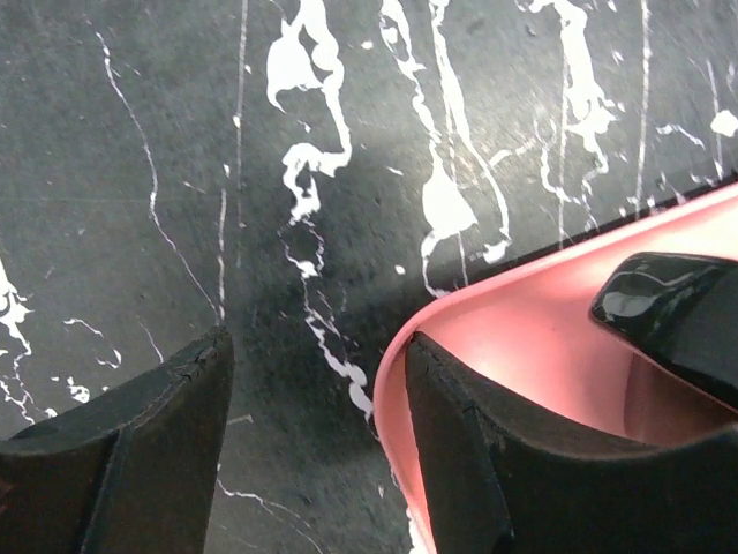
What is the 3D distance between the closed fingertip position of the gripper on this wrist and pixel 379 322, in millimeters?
21

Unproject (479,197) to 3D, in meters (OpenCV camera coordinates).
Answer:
(0.032, -0.023, 0.149)

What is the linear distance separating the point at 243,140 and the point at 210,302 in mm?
51

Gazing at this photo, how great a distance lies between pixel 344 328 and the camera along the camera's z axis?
15.5 cm

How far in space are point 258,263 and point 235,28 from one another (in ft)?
0.227

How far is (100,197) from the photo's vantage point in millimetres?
149

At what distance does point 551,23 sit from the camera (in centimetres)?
14.3

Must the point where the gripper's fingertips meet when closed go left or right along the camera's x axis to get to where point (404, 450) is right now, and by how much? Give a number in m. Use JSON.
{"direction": "right", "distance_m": 0.027}

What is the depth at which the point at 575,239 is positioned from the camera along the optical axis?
0.152m

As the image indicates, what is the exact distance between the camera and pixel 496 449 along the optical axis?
0.243 feet

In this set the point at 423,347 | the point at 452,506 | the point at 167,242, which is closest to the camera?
the point at 452,506

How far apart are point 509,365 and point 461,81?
0.085 meters

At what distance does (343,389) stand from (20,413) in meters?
0.111

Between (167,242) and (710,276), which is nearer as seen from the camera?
(710,276)

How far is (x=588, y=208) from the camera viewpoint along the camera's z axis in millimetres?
150

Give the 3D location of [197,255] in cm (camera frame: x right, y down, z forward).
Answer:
(-5.3, -0.7, 15.1)

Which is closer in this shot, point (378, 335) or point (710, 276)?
point (710, 276)

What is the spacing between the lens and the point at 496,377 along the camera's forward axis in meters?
0.157

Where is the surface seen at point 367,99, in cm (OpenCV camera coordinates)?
(-0.1, -5.1, 14.5)

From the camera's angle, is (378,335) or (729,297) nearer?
(729,297)

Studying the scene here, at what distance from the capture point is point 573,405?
159 mm

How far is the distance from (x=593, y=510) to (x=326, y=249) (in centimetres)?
11.1

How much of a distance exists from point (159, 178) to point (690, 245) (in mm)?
158

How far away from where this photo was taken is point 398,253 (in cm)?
15.2

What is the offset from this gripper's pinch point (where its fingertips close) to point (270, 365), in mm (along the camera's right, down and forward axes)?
(-16, 9, 8)

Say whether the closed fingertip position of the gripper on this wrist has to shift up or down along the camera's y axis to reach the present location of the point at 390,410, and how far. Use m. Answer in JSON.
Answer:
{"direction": "down", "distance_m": 0.023}

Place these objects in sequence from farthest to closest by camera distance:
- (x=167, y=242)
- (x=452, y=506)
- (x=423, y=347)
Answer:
(x=167, y=242) → (x=423, y=347) → (x=452, y=506)
